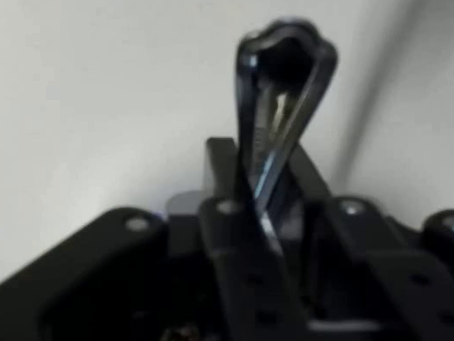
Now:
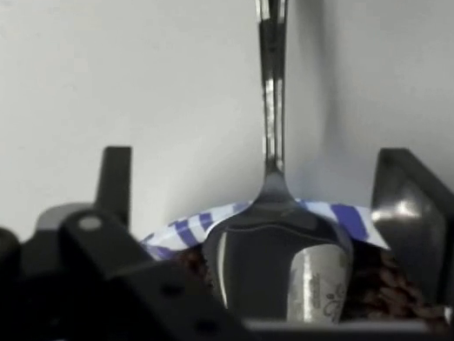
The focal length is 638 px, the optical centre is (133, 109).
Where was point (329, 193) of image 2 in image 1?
hidden
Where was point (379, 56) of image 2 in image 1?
hidden
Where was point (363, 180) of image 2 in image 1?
hidden
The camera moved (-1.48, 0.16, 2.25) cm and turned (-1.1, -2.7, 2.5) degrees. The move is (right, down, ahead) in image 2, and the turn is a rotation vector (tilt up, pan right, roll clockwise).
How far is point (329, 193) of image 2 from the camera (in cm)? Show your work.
In image 1: hidden, so can't triangulate
Depth ≈ 24.1 cm
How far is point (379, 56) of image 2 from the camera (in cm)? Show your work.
In image 1: hidden, so can't triangulate
Depth ≈ 20.6 cm
